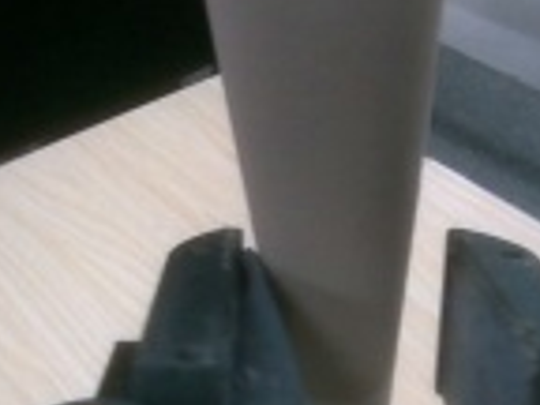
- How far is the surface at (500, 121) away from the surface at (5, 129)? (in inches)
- About 53.0 in apart.
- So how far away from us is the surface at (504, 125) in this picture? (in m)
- About 1.837 m.
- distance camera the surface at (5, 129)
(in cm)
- Looks like 74.5 cm.
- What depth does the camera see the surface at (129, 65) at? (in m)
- Looks like 0.789 m.
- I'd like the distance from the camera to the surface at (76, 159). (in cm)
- That's 65.2 cm.
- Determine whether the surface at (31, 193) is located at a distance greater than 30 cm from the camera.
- Yes
